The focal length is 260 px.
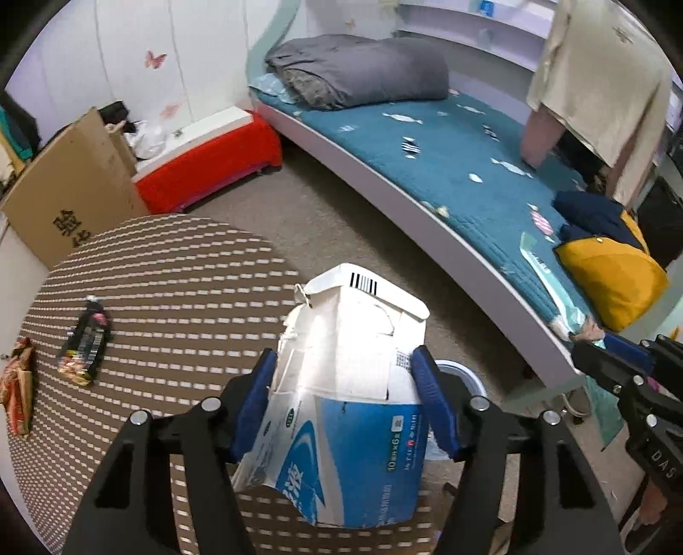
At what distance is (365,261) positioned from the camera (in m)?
1.06

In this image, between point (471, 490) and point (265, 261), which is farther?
point (265, 261)

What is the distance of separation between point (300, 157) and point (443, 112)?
0.88 m

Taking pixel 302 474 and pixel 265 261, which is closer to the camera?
pixel 302 474

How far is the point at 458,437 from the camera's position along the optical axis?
62mm

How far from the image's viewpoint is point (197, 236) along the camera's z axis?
210 mm

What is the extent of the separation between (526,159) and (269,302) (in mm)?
1120

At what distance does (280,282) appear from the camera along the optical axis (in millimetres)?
185

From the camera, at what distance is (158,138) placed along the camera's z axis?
0.91 meters

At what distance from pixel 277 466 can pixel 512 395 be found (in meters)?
0.95

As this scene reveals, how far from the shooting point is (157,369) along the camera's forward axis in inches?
5.81

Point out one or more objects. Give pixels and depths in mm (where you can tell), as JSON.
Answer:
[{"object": "red-gold wrapper", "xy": [19, 384]}, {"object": "bed", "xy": [448, 162], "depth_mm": 751}, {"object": "crumpled blue-and-white carton", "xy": [342, 384], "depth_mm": 92}, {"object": "round table", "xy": [162, 290], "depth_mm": 181}, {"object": "corrugated cardboard box", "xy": [77, 188]}, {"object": "dark crinkled snack wrapper", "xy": [88, 342]}]

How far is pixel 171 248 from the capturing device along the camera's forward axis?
8.02 inches

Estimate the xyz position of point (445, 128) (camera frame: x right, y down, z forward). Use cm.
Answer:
(42.5, -66.2, 91.2)

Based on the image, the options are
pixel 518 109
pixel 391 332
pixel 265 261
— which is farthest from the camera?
pixel 518 109

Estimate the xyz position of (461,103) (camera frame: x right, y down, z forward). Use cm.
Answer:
(68.0, -105.4, 114.6)

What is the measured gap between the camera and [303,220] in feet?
3.86

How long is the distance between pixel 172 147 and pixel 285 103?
601 millimetres
